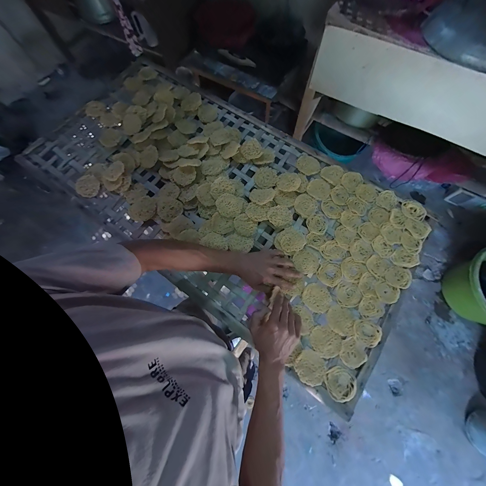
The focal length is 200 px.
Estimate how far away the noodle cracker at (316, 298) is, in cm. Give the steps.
Edge pixels: (316, 283), (316, 313)
Real span: about 7.8 cm
Span in pixels = 313 - 283 = 30 px
Distance = focal length * real span / span in pixels = 200 * 7.8 / 30 = 52.0 cm
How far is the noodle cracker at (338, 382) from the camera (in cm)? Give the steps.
Edge pixels: (340, 366), (340, 403)
Real span: about 8.4 cm
Span in pixels = 403 - 366 = 37 px
Distance = focal length * real span / span in pixels = 200 * 8.4 / 37 = 45.4 cm
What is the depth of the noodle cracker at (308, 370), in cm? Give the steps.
Edge pixels: (310, 349), (310, 386)
Real span: about 8.8 cm
Span in pixels = 386 - 349 = 37 px
Distance = focal length * real span / span in pixels = 200 * 8.8 / 37 = 47.6 cm
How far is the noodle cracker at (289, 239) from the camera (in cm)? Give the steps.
Edge pixels: (277, 233), (302, 249)
Real span: about 8.3 cm
Span in pixels = sqrt((302 - 277)^2 + (249 - 233)^2) = 30 px
Distance = focal length * real span / span in pixels = 200 * 8.3 / 30 = 55.3 cm
